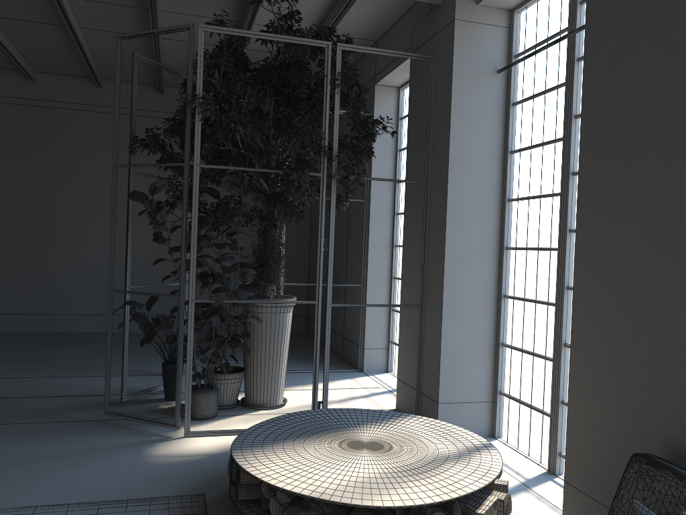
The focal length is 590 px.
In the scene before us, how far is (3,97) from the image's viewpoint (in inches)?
382

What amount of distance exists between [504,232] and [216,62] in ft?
9.80

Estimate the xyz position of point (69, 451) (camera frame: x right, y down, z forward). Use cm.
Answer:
(-207, 147, 449)

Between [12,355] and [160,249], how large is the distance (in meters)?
3.08

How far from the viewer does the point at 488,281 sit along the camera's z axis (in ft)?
17.2

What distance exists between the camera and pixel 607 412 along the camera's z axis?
315 centimetres

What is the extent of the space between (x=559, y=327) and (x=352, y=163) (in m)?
2.15

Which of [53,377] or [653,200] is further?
[53,377]

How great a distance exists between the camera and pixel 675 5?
9.20 ft

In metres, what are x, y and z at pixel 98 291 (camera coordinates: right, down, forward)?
(-4.19, 0.58, 10.17)

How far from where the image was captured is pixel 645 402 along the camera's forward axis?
290 cm

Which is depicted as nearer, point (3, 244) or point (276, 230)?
point (276, 230)

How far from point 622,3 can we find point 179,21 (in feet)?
18.5

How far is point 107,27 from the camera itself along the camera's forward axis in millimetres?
7636

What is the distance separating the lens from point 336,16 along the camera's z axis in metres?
6.55

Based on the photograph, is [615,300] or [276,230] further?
[276,230]

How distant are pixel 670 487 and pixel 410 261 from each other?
11.6 ft

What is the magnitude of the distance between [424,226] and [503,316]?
3.52 feet

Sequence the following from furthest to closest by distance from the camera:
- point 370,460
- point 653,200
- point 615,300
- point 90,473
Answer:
1. point 90,473
2. point 370,460
3. point 615,300
4. point 653,200

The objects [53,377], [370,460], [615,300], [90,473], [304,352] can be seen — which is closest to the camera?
[615,300]

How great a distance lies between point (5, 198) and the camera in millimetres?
9753

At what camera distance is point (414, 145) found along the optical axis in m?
5.85

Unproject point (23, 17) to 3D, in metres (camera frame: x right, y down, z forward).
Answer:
(-3.98, -2.98, 7.40)
